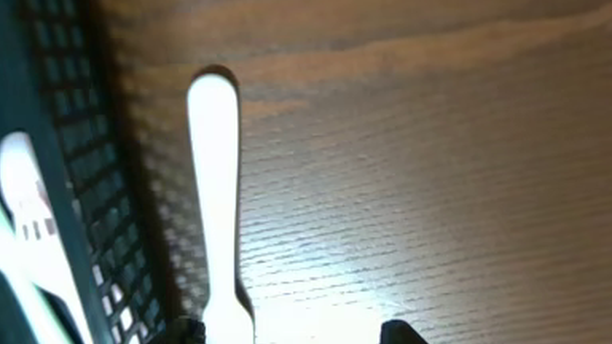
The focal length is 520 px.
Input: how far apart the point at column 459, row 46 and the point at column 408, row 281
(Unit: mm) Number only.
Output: 110
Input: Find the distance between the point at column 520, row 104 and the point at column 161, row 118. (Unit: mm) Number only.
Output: 160
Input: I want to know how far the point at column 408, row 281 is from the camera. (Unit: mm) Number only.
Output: 250
